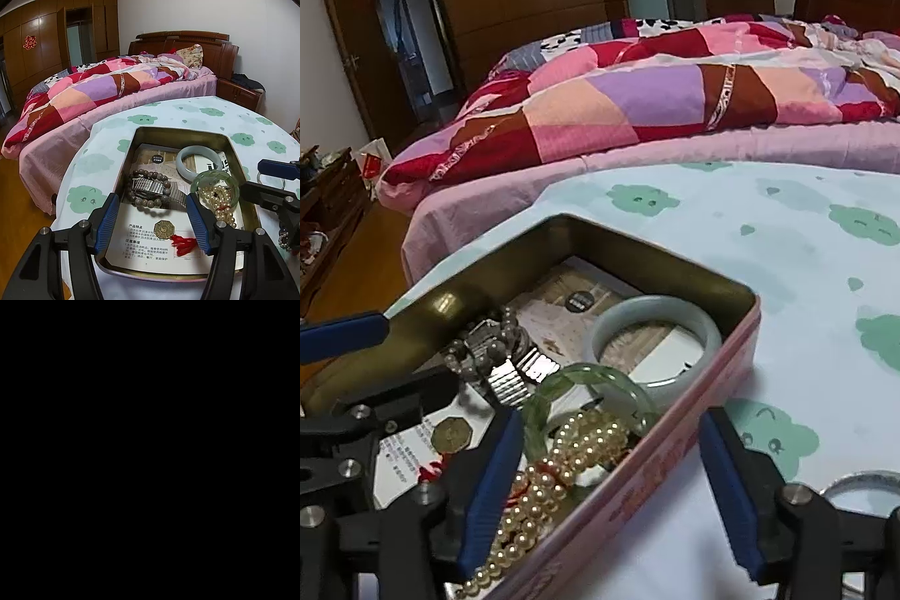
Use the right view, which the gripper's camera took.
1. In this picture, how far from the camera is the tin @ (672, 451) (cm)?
15.2 cm
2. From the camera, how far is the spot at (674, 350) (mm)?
219 mm
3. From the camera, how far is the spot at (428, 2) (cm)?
343.5 cm
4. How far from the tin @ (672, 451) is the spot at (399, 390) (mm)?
107 mm
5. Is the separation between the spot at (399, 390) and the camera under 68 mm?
no
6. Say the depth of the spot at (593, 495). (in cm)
11.9 cm
